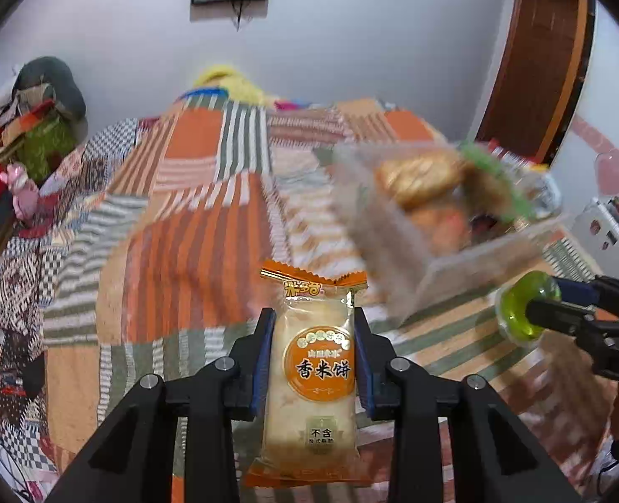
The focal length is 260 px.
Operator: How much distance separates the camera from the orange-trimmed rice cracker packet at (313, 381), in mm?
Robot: 83 mm
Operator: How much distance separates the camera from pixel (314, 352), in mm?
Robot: 87 mm
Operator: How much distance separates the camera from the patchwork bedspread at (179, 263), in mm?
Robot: 224 mm
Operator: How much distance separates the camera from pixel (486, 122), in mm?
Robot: 1615 mm
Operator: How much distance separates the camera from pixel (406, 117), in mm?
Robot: 592 mm
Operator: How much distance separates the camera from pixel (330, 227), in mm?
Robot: 256 mm
